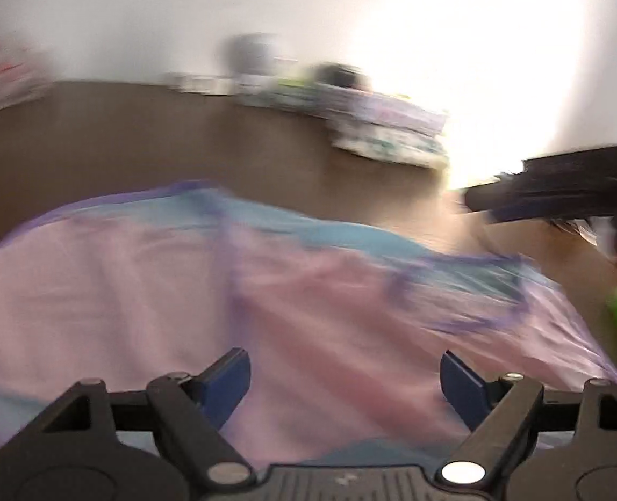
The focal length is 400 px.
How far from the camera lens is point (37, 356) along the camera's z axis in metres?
0.181

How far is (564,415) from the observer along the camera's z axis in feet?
0.253

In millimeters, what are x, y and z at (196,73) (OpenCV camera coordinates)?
(-224, -343, 705)

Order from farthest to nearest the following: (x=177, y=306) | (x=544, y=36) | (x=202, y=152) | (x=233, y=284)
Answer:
(x=544, y=36) > (x=202, y=152) > (x=233, y=284) > (x=177, y=306)

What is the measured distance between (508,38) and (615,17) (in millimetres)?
378

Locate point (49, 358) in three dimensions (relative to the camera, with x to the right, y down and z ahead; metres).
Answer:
(-0.147, 0.058, 0.183)

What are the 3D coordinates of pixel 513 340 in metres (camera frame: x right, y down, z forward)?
(0.168, 0.074, 0.292)

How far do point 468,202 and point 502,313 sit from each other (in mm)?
111

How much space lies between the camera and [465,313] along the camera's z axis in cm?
31.0

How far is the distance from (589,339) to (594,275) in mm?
197

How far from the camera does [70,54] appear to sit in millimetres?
620

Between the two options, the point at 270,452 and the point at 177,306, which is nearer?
the point at 270,452

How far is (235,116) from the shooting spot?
0.611 m

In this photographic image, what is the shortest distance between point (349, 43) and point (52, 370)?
74.8 centimetres

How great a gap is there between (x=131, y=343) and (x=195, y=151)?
0.992ft

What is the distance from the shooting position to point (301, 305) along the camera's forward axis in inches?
10.85

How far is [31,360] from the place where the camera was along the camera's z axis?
17.8 centimetres

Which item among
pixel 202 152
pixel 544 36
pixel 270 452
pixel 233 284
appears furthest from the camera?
pixel 544 36

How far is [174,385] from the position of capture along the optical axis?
0.304ft

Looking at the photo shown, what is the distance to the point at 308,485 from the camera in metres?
0.056

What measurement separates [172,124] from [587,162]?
19.72 inches

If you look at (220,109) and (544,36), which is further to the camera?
(544,36)

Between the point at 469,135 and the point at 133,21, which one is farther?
the point at 469,135
